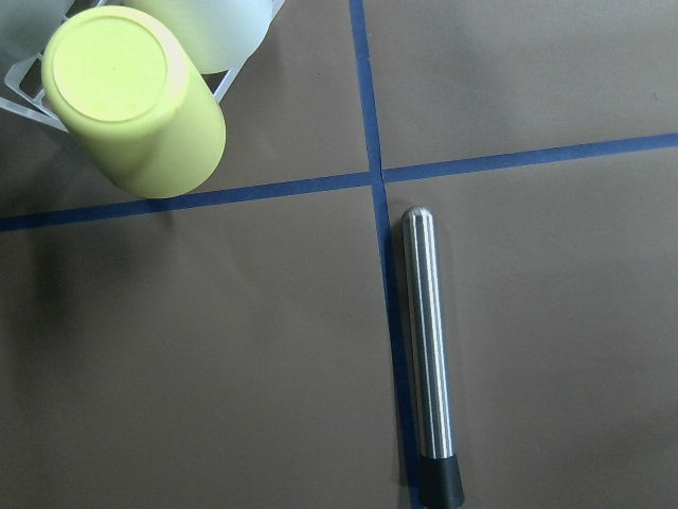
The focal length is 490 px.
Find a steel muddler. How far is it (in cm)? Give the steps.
Location: (426, 351)
Endpoints: (409, 360), (445, 357)
Size in pixels = sqrt((445 - 409)**2 + (360 - 357)**2) = 36 px
Real size ~ 2.6 cm
Depth = focal length * real size / size in pixels = 490 * 2.6 / 36 = 35.4 cm
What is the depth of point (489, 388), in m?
0.357
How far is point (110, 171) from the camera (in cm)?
23.5
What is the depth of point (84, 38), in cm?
19.6
